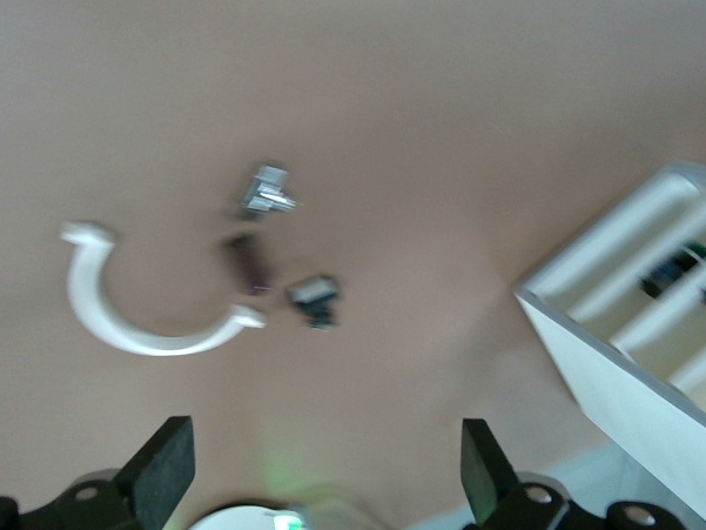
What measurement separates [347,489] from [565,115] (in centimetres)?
60.2

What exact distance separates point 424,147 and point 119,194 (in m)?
0.31

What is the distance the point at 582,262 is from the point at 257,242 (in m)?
0.43

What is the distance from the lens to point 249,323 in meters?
0.50

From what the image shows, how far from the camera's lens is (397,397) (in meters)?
0.64

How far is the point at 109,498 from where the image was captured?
0.10m

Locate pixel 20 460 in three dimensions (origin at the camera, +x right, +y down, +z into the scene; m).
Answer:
(-0.369, 0.216, 0.500)

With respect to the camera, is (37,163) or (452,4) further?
(452,4)

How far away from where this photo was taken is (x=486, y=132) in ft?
1.67

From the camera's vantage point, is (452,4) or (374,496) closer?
(452,4)

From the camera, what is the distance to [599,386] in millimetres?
580

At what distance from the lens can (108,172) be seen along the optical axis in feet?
1.34

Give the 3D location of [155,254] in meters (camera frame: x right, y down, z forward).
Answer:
(-0.196, -0.010, 0.451)

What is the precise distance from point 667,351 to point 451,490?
1.507ft

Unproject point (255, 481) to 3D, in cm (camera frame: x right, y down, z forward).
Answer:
(-13.5, 30.0, 62.5)

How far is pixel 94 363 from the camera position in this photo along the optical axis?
48.0 centimetres

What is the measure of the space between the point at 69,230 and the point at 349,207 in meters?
0.27

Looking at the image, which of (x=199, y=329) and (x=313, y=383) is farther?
(x=313, y=383)

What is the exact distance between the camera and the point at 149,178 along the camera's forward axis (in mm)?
420

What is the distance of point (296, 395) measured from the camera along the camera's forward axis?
0.58m

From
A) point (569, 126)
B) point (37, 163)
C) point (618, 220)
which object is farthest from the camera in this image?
point (618, 220)

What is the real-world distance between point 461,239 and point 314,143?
0.722ft

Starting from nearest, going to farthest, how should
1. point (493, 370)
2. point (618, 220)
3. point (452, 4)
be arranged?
point (452, 4), point (618, 220), point (493, 370)
